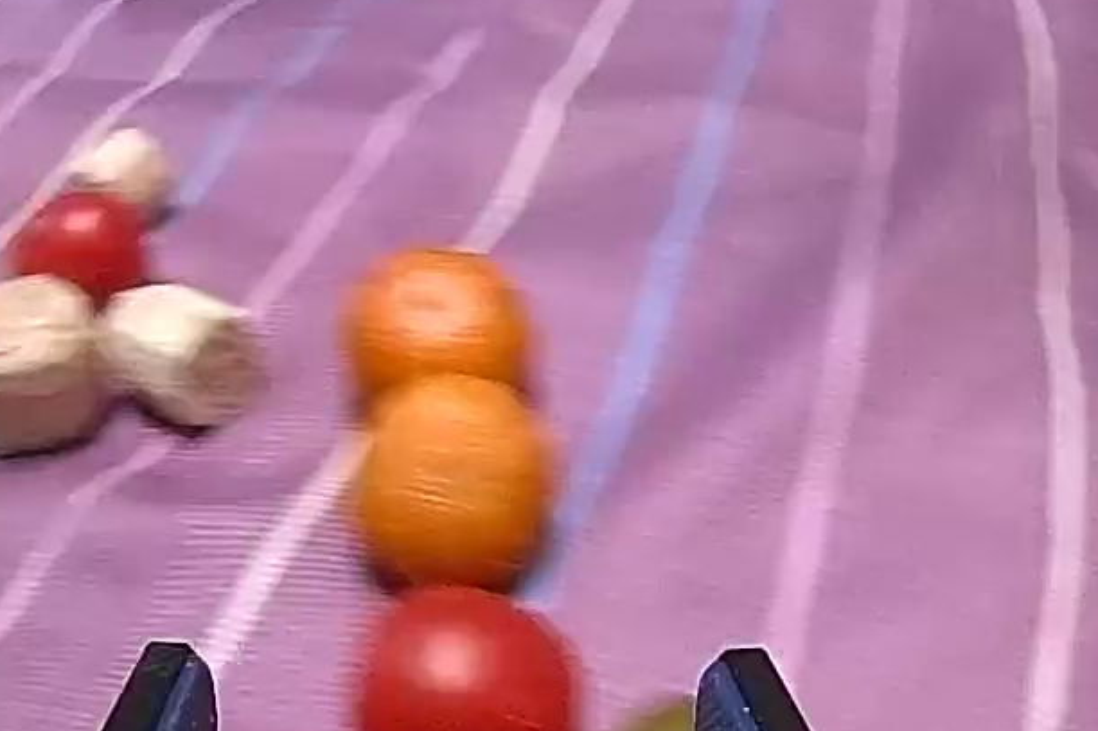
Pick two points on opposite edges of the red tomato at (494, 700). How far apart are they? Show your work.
Physical size ≈ 3.3 cm
Endpoints: (351, 700), (583, 700)
Apparent size = 583 - 351 = 232 px
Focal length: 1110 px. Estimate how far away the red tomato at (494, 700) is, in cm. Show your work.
Depth = focal length × physical size / apparent size = 1110 × 3.3 / 232 = 15.8 cm
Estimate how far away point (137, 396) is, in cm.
22.3
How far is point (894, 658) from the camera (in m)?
0.165
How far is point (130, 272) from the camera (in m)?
0.240
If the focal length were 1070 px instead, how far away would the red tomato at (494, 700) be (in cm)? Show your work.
Depth = focal length × physical size / apparent size = 1070 × 3.3 / 232 = 15.2 cm
